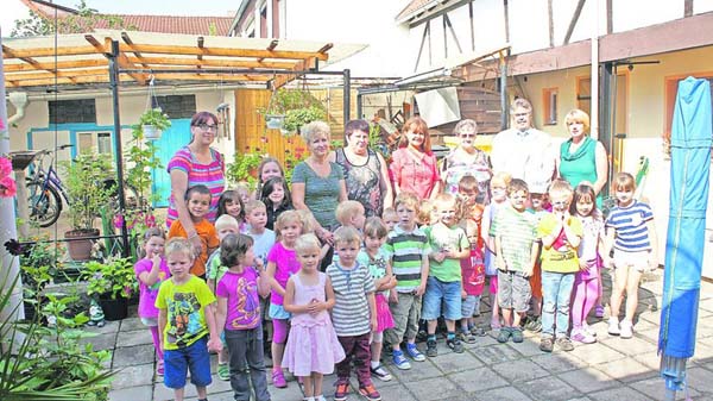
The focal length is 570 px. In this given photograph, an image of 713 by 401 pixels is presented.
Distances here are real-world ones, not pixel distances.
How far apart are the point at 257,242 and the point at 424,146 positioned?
157 centimetres

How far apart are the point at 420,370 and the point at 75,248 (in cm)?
447

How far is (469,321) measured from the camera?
4484 millimetres

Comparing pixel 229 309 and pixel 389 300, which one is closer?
pixel 229 309

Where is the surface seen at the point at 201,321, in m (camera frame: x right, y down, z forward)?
(-0.84, 0.65, 3.07)

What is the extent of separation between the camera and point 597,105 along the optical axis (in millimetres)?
7000

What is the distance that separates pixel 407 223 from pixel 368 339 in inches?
33.2

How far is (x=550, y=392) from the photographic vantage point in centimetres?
348

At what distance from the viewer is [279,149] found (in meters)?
12.0

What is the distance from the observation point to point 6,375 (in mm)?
2125

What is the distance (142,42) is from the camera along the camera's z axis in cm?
613

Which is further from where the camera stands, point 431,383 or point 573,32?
point 573,32

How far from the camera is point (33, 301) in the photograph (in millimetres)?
2859

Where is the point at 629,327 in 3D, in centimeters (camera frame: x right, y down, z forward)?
(209, 97, 435)

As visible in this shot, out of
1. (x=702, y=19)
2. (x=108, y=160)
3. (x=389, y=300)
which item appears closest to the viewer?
(x=389, y=300)

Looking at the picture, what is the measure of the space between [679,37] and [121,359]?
6.04 m

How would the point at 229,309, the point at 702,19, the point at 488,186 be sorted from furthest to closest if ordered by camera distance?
1. the point at 702,19
2. the point at 488,186
3. the point at 229,309

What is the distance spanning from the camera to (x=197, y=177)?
377 cm

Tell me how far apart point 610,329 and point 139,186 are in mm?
4399

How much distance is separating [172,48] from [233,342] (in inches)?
158

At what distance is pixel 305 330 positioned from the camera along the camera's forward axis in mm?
3256

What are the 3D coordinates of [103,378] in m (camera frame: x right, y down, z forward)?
(-1.08, 0.76, 2.42)

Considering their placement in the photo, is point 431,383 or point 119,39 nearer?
point 431,383
